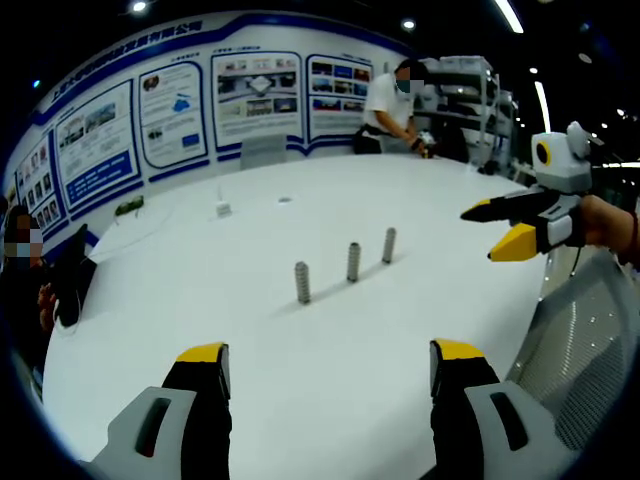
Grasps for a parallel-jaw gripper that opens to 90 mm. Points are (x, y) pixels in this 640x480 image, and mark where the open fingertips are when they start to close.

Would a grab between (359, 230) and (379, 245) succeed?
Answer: No

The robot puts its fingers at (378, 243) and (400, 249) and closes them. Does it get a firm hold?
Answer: Yes

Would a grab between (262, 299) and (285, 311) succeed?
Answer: No

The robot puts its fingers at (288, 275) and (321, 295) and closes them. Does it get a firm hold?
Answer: Yes

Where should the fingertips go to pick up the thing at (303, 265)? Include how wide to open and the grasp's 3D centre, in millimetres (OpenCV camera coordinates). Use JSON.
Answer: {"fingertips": [[292, 280], [315, 290]], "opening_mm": 33, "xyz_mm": [-26, 48, 247]}

